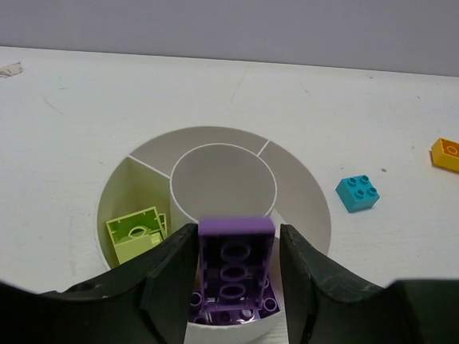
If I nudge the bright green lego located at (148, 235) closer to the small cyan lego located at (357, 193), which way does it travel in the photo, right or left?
right
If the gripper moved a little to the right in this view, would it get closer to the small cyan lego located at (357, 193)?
yes
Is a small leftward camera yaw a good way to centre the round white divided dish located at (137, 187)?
yes
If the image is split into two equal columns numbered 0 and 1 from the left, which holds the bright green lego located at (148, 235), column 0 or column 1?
column 0
